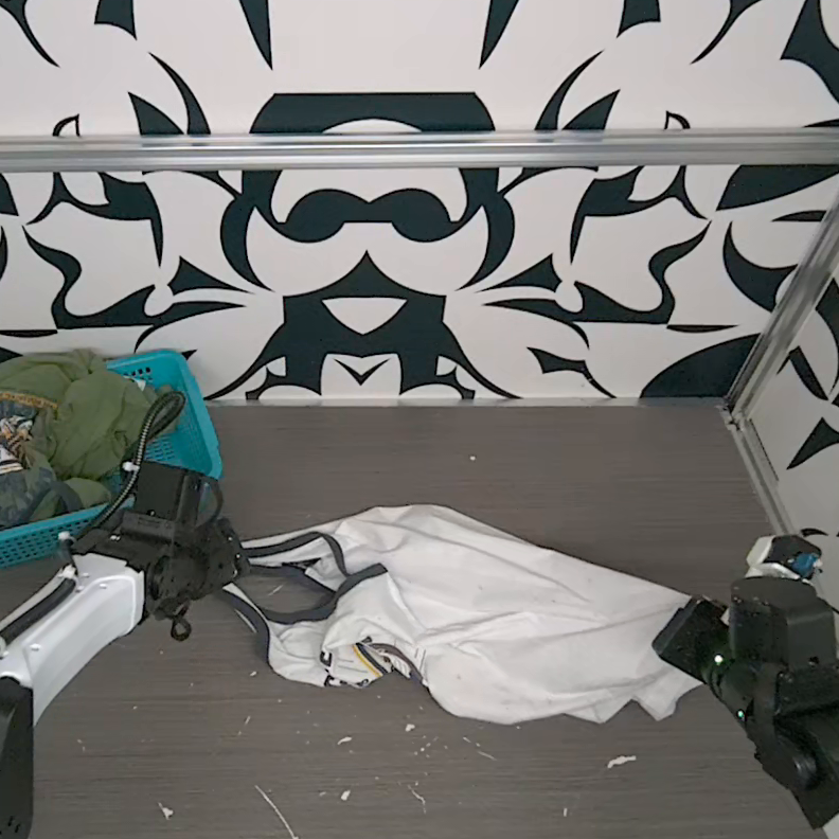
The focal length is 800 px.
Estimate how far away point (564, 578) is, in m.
0.929
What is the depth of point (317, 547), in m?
1.044
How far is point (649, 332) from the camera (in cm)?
119.2
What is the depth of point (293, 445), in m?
1.256
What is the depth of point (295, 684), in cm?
94.3
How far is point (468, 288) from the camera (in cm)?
112.4
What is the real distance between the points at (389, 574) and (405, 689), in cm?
13.7
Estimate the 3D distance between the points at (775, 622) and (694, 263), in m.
0.690
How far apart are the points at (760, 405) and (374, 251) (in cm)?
66.5
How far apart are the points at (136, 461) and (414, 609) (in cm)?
40.1
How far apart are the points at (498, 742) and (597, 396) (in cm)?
62.1
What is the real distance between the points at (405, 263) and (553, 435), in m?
0.360
